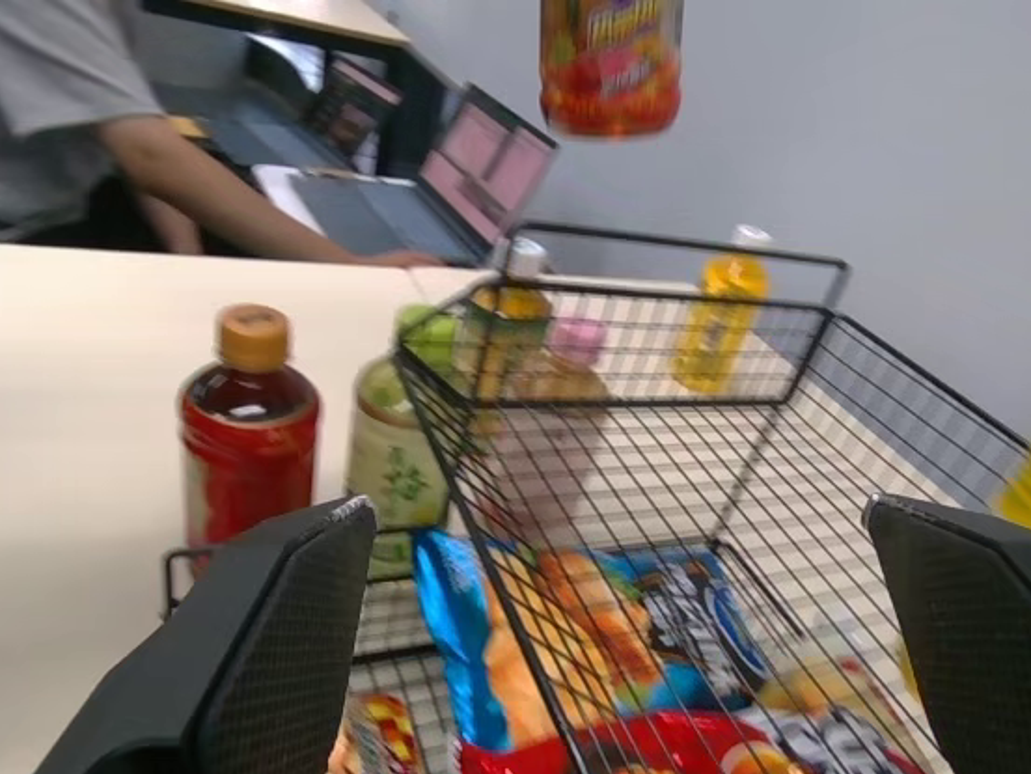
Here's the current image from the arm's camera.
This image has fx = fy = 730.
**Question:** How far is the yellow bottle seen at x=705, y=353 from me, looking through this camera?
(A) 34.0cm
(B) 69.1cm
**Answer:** (B) 69.1cm

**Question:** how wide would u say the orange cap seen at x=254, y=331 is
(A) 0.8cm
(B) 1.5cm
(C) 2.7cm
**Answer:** (C) 2.7cm

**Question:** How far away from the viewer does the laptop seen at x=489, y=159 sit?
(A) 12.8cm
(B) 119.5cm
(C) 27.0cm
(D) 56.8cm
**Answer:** (B) 119.5cm

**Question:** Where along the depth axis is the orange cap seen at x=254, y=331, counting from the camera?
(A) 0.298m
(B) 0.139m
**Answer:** (A) 0.298m

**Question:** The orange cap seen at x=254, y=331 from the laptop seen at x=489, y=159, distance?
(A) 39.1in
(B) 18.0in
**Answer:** (A) 39.1in

